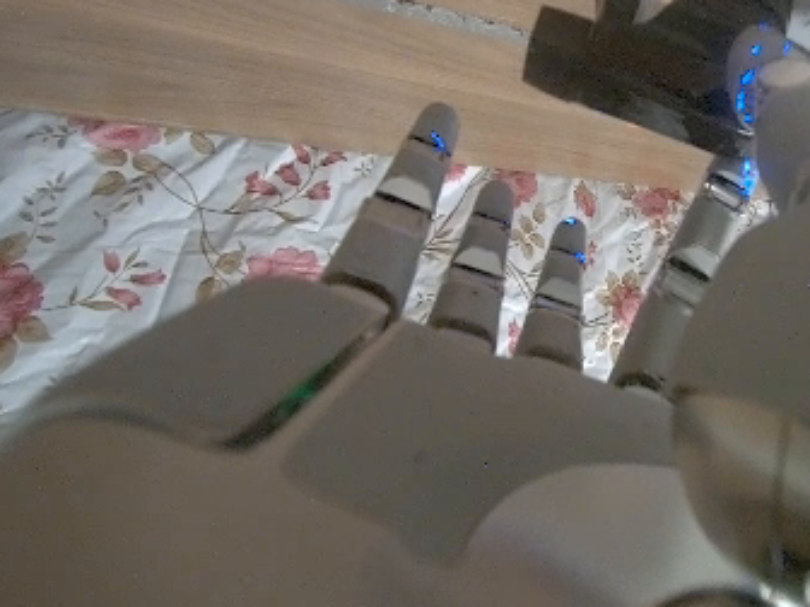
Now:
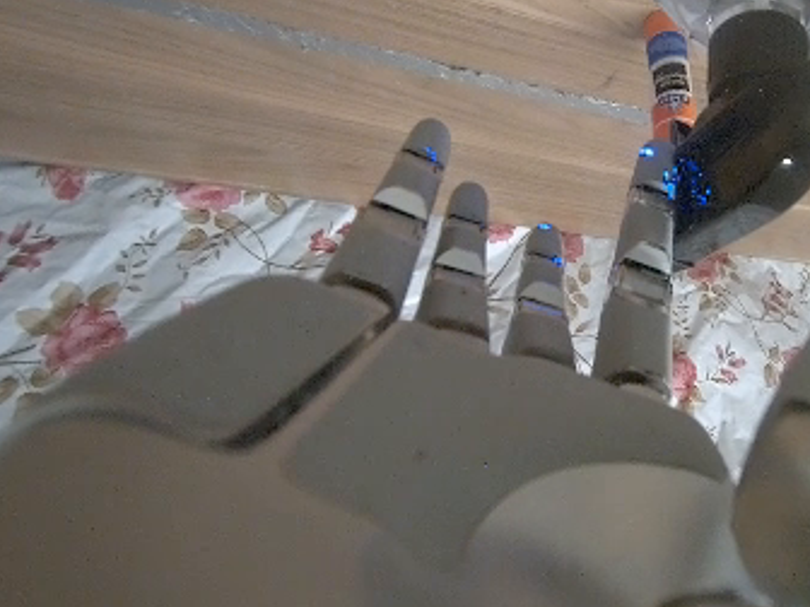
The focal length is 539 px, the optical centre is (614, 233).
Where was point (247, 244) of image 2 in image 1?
[173, 188]
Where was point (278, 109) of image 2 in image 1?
[201, 41]
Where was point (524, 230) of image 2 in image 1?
[475, 169]
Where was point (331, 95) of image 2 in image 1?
[263, 27]
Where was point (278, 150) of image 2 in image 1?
[202, 86]
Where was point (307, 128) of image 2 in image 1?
[235, 63]
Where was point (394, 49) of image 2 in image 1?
out of view
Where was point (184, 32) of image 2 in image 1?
out of view
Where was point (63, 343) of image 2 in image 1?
out of view
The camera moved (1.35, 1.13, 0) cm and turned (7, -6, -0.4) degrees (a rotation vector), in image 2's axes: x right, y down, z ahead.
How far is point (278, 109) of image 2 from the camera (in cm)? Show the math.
In image 1: (201, 41)
Lens distortion: small, but non-square pixels can throw off triangulation
Estimated depth ≈ 42.4 cm
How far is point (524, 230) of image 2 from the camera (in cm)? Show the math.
In image 1: (475, 169)
Lens distortion: small
Corrected for the turn = (475, 169) rotated by (-7, 6, 0.4) degrees = (535, 235)
Disparity in x = 535 - 524 = 11 px
Pixels from centre = 535 - 614 = -79 px
Depth = (focal length · move right - pixels from centre · move ahead) / disparity = (539 · 1.35 - (-79) · 0) / 11 = (727.65 - 0) / 11 = 727.65 / 11 = 66.1 cm
